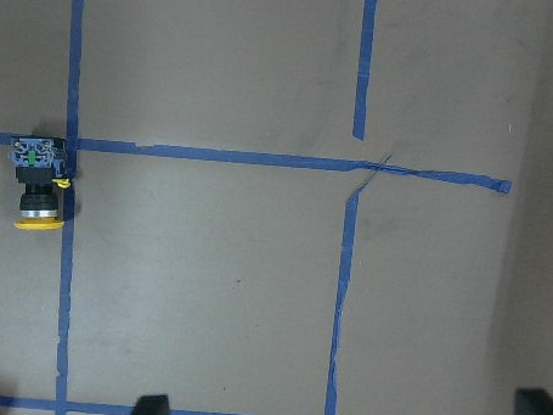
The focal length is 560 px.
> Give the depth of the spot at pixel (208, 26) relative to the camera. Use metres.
About 0.467 metres.
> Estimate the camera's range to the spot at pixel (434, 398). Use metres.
About 0.503 metres.
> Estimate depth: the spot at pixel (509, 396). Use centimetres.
About 50.1 centimetres.
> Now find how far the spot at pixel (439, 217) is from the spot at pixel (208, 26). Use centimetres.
About 25.3 centimetres.
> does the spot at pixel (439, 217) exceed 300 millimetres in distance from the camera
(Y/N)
Y.
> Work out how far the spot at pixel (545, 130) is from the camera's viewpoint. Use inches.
About 18.4 inches.
